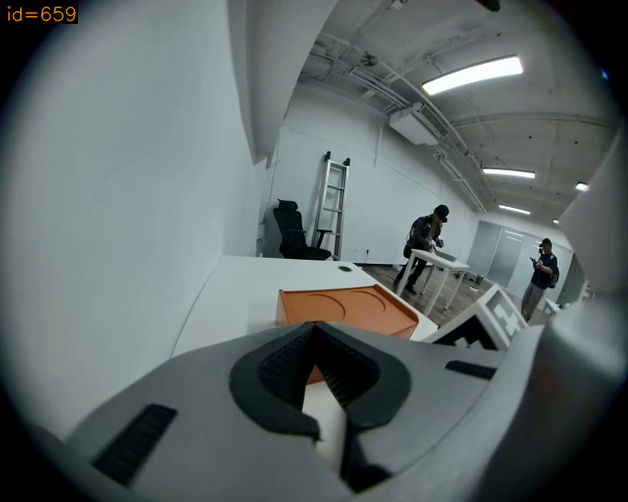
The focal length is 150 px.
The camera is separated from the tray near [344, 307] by 0.26 m.
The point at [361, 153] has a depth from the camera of 2.38 m.
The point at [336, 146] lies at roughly 2.22 m from the camera.
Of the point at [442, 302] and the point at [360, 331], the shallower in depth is the point at [360, 331].
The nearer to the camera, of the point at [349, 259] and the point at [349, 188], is the point at [349, 188].
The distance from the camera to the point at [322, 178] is 2.29 m.
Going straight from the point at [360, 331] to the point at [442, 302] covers 3.13 m.
